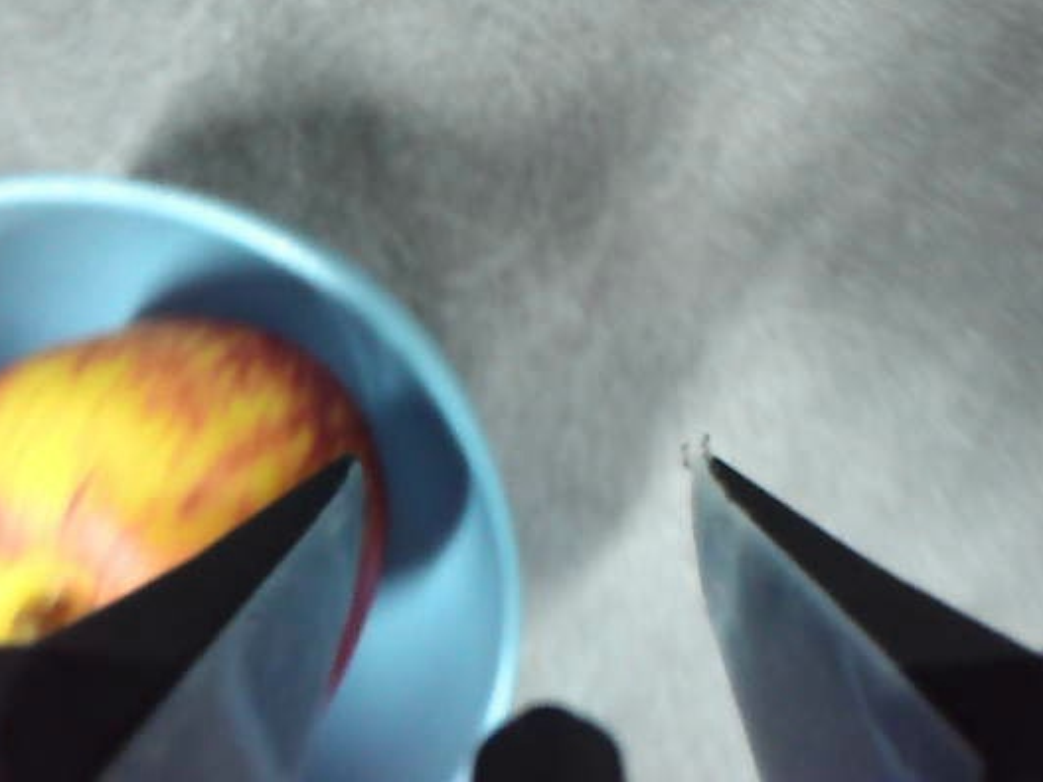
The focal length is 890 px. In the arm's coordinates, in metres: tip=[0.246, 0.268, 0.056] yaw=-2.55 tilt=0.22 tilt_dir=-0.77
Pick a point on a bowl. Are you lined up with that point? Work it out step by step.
Bowl: at (16, 267)
Spot straight below the gripper: (534, 477)
Gap right in the picture ≈ -0.090 m
Gap up in the picture ≈ 0.028 m
Picture right, in the arm's axes = (cos(yaw), sin(yaw)) = (cos(-2.55), sin(-2.55)) = (-0.830, -0.558)
Picture up, in the arm's axes = (-sin(yaw), cos(yaw)) = (0.558, -0.830)
Move = gap right × picture right + gap up × picture up = -0.090 × (-0.830, -0.558) + 0.028 × (0.558, -0.830) = (0.090, 0.027) m
New position = tip + move = (0.246, 0.268) + (0.090, 0.027) = (0.336, 0.295) m
Length of the move = √(0.090² + 0.027²) = 0.094 m
Lined up (within 0.02 m)? 0.094 ≥ 0.02, so no
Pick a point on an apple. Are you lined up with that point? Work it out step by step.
Apple: at (99, 461)
Spot straight below the gripper: (534, 477)
Gap right in the picture ≈ -0.057 m
Gap up in the picture ≈ 0.007 m
Picture right, in the arm's axes = (cos(yaw), sin(yaw)) = (cos(-2.55), sin(-2.55)) = (-0.830, -0.558)
Picture up, in the arm's axes = (-sin(yaw), cos(yaw)) = (0.558, -0.830)
Move = gap right × picture right + gap up × picture up = -0.057 × (-0.830, -0.558) + 0.007 × (0.558, -0.830) = (0.051, 0.026) m
New position = tip + move = (0.246, 0.268) + (0.051, 0.026) = (0.297, 0.294) m
Length of the move = √(0.051² + 0.026²) = 0.057 m
Lined up (within 0.02 m)? 0.057 ≥ 0.02, so no
